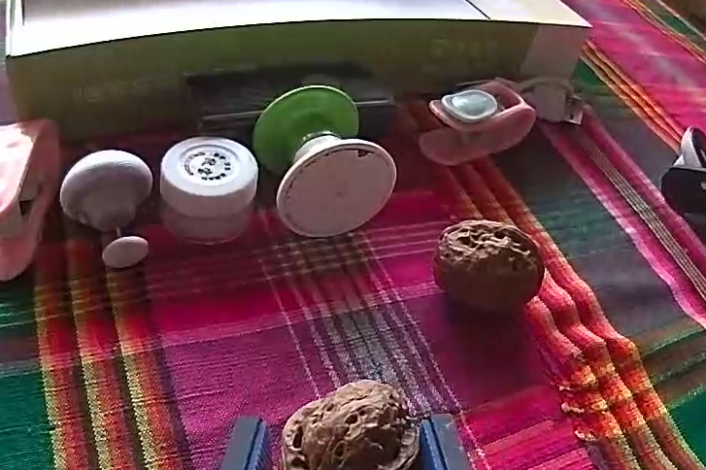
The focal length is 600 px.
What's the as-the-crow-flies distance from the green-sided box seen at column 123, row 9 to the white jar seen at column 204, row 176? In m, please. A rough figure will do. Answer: Approx. 0.15m.
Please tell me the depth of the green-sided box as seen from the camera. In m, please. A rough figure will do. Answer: Approx. 0.24m.
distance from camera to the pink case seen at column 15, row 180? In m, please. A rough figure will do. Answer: Approx. 0.14m.
